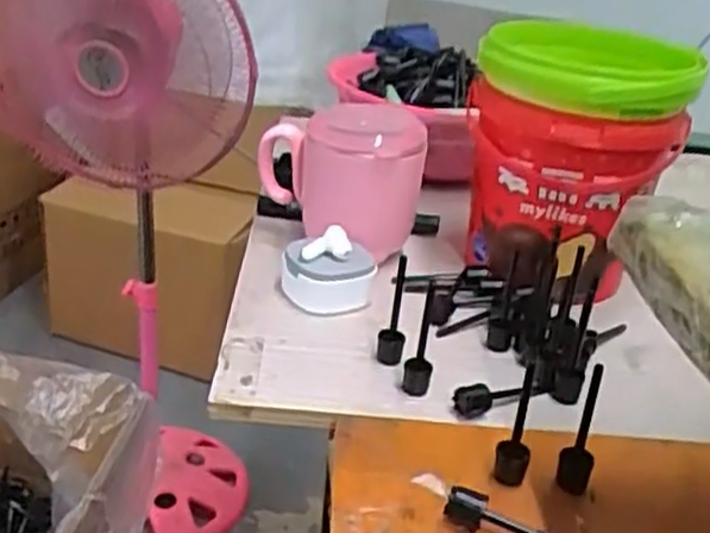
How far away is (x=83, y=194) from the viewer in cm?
155.1

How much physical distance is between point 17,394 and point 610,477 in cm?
64.4

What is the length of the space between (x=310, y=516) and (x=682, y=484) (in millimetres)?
1009

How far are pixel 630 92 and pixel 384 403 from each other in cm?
21.7

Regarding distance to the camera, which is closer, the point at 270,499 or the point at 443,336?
the point at 443,336

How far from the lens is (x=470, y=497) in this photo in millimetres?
356

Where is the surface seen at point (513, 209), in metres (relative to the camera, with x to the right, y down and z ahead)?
(0.097, -0.035, 0.530)

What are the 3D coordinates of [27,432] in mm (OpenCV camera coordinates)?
(-316, 160, 825)

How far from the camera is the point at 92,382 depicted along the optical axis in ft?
2.806

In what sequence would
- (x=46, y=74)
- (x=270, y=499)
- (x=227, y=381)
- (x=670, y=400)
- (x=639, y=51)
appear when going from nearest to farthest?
(x=227, y=381) → (x=670, y=400) → (x=639, y=51) → (x=46, y=74) → (x=270, y=499)

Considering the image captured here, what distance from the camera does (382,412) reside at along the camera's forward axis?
0.430m

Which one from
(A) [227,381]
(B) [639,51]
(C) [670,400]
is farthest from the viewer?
(B) [639,51]

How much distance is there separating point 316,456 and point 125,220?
20.97 inches

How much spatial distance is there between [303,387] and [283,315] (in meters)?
0.071

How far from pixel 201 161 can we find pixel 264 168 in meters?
0.474

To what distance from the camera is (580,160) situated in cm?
50.1

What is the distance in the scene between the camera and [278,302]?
519 mm

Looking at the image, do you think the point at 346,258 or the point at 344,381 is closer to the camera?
the point at 344,381

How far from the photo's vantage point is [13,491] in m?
0.937

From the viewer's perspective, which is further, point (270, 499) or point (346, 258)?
point (270, 499)

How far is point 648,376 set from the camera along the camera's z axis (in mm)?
496

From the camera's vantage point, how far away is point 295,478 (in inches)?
58.38

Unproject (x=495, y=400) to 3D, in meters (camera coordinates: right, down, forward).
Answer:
(0.072, 0.068, 0.439)
